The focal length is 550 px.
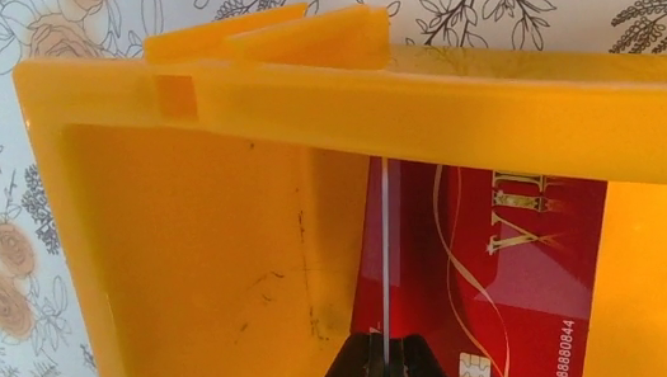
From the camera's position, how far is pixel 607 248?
0.135 m

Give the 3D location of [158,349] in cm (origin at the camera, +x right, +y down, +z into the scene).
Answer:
(-3.7, 3.4, 12.2)

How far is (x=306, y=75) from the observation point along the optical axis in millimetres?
70

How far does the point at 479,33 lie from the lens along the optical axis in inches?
5.21

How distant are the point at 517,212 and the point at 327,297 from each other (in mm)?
72

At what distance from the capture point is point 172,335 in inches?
4.91

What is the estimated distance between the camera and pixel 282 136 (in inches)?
2.96

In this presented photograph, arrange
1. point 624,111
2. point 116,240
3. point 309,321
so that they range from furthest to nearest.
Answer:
point 309,321 → point 116,240 → point 624,111

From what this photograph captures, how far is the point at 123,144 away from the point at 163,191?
1.5cm

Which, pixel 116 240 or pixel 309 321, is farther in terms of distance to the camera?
pixel 309 321

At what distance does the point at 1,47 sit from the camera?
21.4cm

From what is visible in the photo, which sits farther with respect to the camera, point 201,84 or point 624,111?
point 201,84

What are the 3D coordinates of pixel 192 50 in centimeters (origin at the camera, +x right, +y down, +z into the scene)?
(-2.4, -2.3, 9.4)

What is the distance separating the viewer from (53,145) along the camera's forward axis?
3.75 inches

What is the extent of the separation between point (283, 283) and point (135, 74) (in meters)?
0.088

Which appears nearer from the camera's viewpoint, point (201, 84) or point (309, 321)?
point (201, 84)

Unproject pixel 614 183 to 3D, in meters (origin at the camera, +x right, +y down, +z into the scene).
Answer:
(0.068, -0.001, 0.127)

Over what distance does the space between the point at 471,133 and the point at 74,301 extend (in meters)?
0.242

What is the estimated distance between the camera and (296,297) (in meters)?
0.164

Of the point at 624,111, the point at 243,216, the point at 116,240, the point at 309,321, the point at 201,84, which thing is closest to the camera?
the point at 624,111

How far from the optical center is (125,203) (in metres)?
0.107

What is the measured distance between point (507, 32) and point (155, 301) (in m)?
0.101

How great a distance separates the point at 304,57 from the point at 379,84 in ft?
0.149
